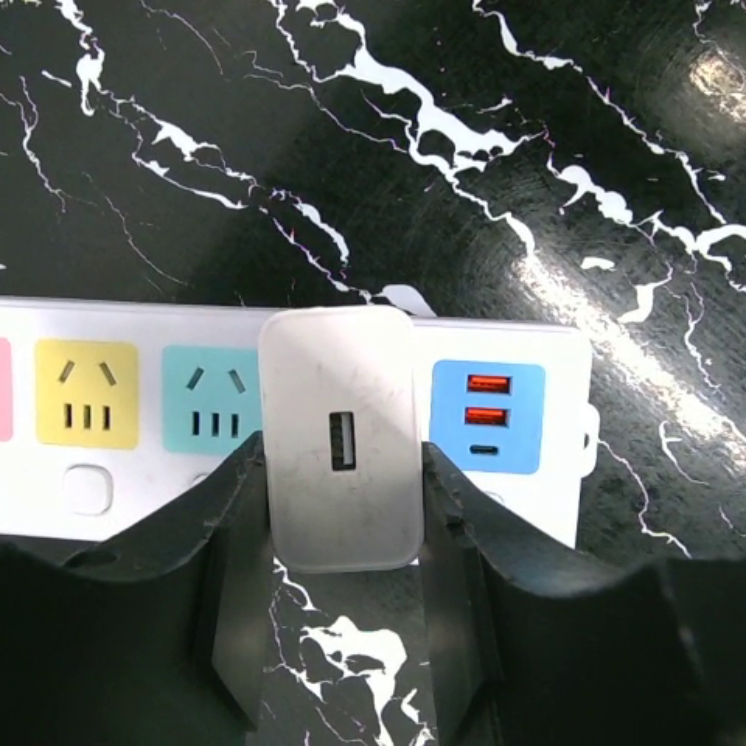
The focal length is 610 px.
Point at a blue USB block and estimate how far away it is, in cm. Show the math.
Position in the image: (499, 397)
Opposite edges: (430, 414), (542, 420)
Span in the image = √((542 − 430)² + (420 − 414)²) = 112 px
True span ≈ 3.4 cm
Distance = focal length × true span / span in the image = 610 × 3.4 / 112 = 18.5 cm
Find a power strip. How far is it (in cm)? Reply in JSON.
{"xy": [22, 418], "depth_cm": 19.3}
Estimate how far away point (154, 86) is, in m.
0.209
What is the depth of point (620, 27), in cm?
19.7
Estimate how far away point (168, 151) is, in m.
0.211
